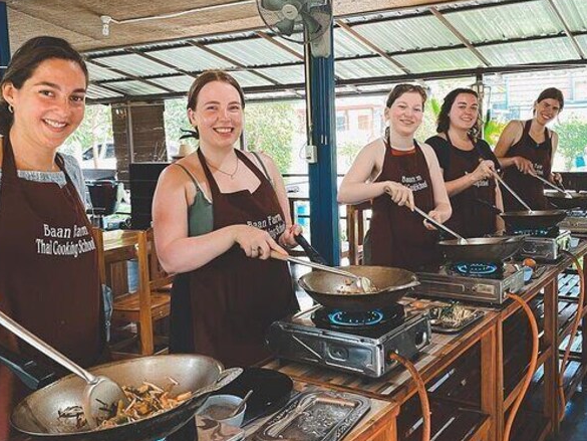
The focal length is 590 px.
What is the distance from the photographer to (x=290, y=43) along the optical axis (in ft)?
21.8

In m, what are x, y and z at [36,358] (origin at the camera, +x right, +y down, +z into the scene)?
(-0.61, 0.32, 1.43)

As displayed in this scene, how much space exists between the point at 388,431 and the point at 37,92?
3.70 ft

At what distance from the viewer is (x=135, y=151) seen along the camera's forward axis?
32.1 feet

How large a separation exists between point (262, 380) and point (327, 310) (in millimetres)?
308

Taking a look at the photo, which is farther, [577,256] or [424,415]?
[577,256]

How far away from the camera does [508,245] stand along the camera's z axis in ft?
6.86

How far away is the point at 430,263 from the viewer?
100.0 inches

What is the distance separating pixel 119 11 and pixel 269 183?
12.9 ft

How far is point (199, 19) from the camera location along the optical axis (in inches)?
220

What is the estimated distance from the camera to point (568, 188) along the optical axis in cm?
665

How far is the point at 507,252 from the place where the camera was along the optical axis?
6.95 ft

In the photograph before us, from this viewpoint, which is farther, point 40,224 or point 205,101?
point 205,101

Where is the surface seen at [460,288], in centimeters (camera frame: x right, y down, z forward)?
(60, 25, 213)

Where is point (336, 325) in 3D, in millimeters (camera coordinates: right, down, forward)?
(111, 269, 1513)

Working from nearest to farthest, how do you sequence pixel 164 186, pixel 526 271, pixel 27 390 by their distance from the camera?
pixel 27 390
pixel 164 186
pixel 526 271

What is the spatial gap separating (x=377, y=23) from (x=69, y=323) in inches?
207

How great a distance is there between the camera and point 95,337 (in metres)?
1.57

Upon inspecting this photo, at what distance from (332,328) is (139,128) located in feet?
28.6

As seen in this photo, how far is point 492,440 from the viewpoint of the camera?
2.08 m

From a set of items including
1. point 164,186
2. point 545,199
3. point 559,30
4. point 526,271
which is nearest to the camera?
point 164,186

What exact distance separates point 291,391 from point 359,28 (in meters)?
5.44

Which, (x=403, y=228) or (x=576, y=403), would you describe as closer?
(x=403, y=228)
